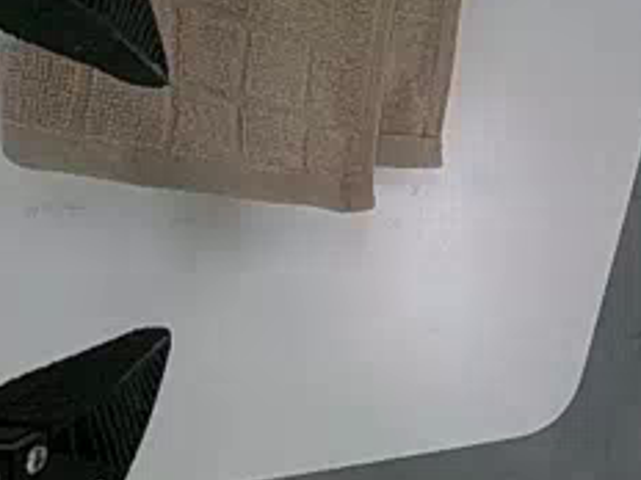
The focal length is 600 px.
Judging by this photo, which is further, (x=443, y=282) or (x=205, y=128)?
(x=443, y=282)

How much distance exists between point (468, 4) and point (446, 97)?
0.05 m

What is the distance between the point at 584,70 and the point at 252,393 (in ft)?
0.79

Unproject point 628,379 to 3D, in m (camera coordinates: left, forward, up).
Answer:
(-0.935, 1.742, -0.425)

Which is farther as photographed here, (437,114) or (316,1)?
(437,114)

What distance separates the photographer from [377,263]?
29.9 cm

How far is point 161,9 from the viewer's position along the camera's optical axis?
0.22 meters

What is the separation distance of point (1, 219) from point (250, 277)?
0.323 feet

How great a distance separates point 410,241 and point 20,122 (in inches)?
6.98

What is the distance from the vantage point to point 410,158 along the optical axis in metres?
0.27

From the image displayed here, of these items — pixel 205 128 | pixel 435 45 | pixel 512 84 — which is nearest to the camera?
pixel 205 128

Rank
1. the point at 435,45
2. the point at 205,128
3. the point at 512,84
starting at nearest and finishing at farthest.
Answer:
the point at 205,128
the point at 435,45
the point at 512,84

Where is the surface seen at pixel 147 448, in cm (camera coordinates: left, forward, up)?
(7.6, 28.6, -9.3)

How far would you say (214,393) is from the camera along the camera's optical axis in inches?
11.36

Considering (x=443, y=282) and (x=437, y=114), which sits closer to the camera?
(x=437, y=114)

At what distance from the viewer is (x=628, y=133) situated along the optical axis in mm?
335

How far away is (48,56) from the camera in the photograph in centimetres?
20.2

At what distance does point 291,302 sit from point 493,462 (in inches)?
59.87

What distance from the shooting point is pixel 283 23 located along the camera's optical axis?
0.782 ft

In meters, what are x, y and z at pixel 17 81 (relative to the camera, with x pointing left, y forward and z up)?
(0.096, 0.201, 0.051)

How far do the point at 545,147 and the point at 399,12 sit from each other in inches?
4.67

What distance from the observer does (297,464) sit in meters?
0.32

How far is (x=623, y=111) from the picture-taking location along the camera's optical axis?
329 mm
